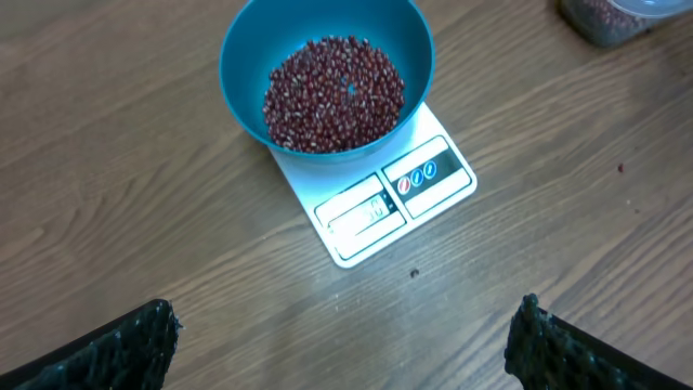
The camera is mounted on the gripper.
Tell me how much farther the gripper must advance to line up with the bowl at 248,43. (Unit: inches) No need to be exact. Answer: 10 inches
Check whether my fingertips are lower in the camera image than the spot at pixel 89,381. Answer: No
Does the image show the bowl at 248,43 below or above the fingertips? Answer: Above
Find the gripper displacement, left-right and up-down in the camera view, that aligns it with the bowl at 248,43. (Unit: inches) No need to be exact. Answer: Left by 3 inches / up by 2 inches
